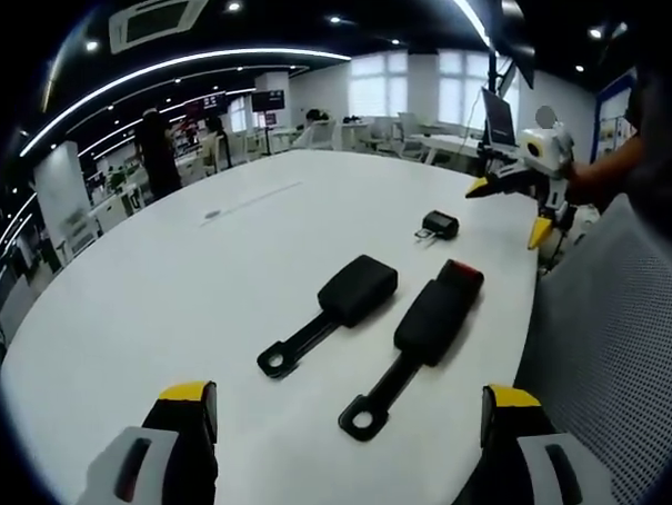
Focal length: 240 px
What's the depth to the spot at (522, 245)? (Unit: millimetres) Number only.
312

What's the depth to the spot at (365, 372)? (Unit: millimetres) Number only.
173

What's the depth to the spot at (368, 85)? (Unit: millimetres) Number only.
3763

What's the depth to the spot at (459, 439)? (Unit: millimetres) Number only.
113

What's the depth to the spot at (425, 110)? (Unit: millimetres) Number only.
3295

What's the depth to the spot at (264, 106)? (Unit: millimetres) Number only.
2265

